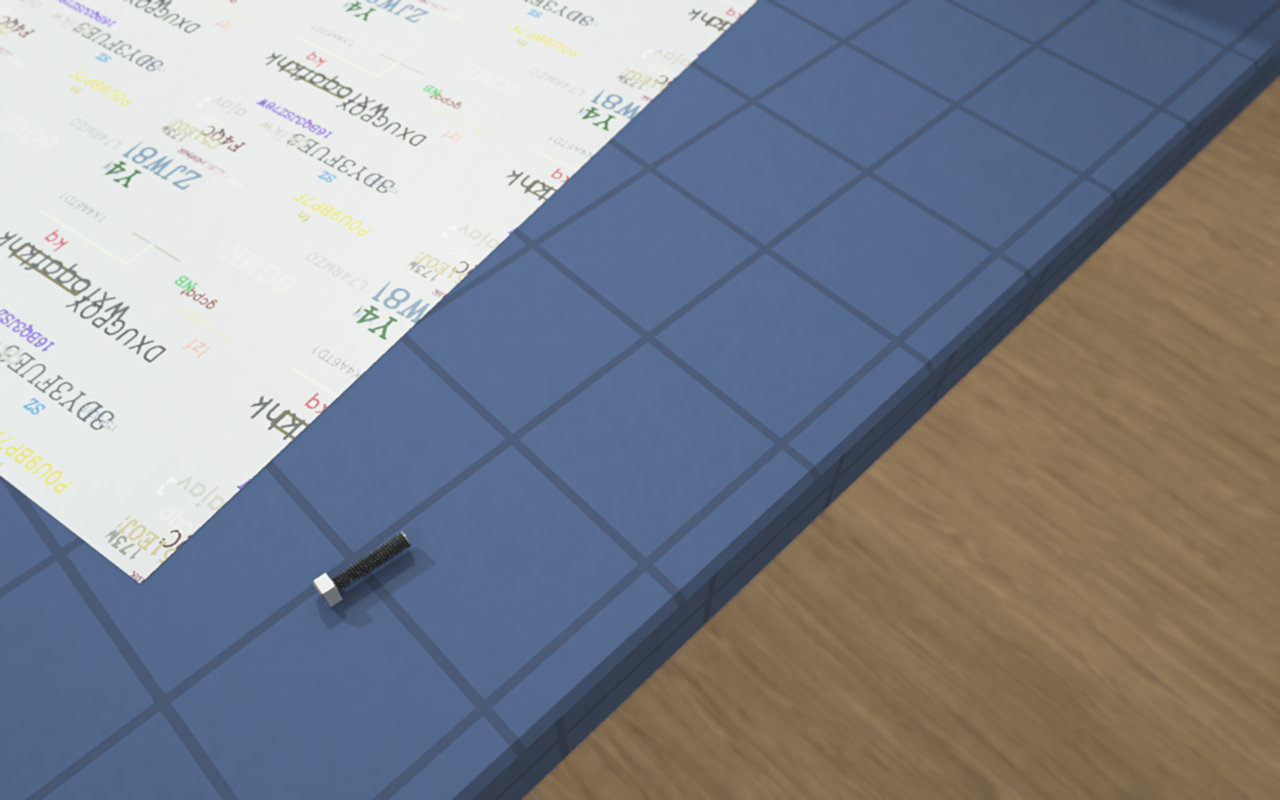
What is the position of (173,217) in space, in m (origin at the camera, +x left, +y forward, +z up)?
(0.124, 0.261, 0.049)

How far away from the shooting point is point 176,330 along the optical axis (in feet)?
0.783

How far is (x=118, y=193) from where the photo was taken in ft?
0.873

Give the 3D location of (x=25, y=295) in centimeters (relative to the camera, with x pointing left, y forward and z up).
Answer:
(15.3, 24.5, 2.6)

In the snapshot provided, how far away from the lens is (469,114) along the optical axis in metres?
0.287

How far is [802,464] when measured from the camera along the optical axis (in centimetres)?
21.9

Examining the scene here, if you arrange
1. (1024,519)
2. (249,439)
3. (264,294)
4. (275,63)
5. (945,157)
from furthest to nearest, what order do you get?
(1024,519) → (275,63) → (945,157) → (264,294) → (249,439)

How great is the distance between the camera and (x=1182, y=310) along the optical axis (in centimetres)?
140.1

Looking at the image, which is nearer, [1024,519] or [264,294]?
[264,294]

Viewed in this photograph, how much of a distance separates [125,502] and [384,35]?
0.171m

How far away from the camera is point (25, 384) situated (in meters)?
0.229

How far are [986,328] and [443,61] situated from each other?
179mm

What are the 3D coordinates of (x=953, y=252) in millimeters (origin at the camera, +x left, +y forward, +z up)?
(-82, 257, 39)

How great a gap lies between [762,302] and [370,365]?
0.097 metres

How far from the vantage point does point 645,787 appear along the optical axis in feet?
3.321

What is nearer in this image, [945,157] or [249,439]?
[249,439]

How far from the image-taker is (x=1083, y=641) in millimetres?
1110

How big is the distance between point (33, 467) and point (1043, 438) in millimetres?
1242

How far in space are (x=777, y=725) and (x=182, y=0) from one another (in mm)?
923

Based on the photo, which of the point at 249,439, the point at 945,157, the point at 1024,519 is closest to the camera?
the point at 249,439

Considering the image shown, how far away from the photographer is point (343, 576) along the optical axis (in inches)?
7.75

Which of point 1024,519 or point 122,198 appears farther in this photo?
point 1024,519

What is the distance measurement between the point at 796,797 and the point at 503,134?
89.6 cm
